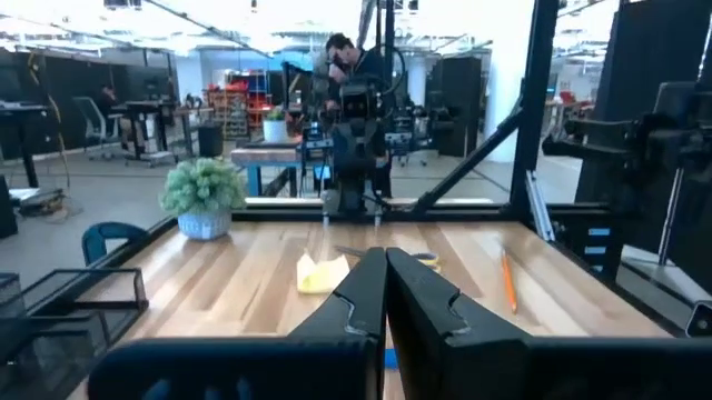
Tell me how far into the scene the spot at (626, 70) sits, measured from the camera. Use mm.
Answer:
2573 millimetres, roughly.
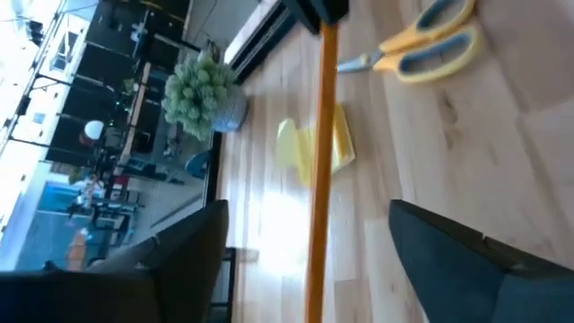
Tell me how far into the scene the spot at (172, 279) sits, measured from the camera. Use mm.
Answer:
64 millimetres, roughly.
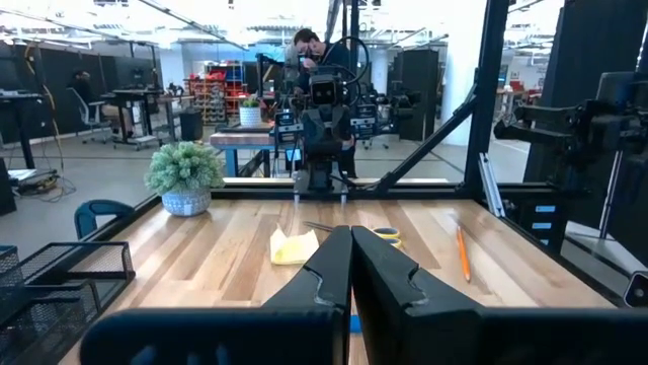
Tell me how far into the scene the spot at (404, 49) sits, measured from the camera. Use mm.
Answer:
4614 millimetres, roughly.
